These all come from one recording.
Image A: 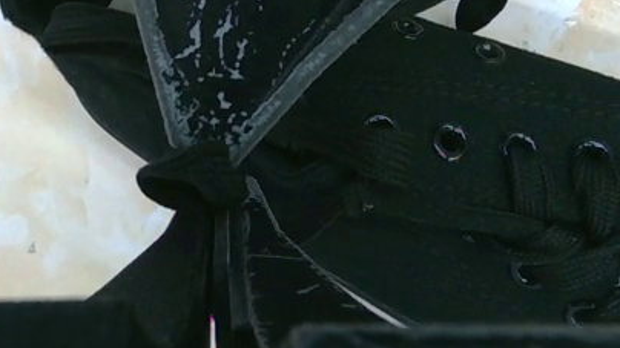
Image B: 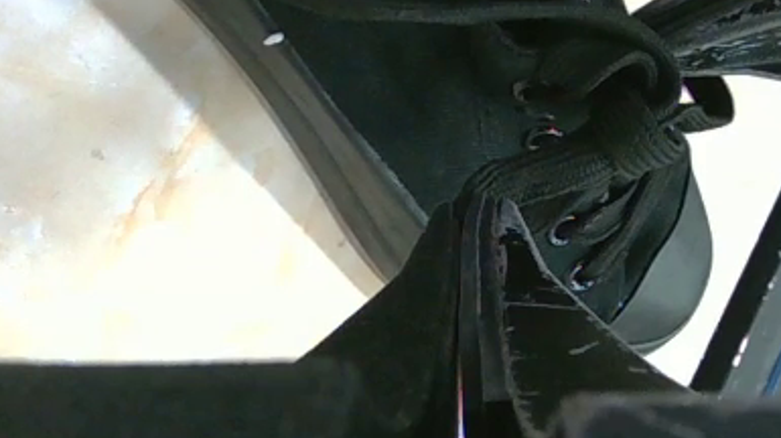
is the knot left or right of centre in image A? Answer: left
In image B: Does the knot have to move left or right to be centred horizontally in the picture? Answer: left
